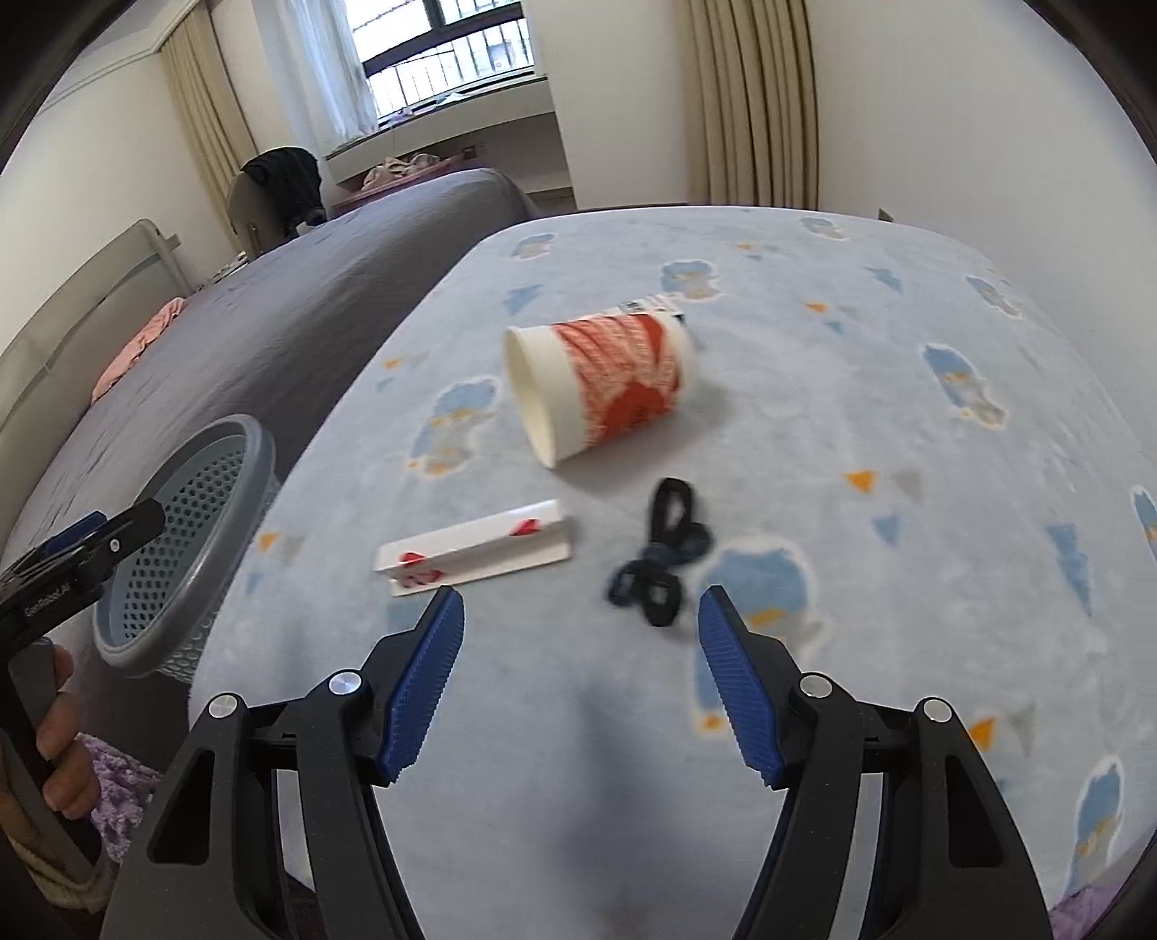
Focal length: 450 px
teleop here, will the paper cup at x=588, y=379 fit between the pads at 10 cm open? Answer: yes
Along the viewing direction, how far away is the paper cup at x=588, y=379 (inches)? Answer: 7.2 in
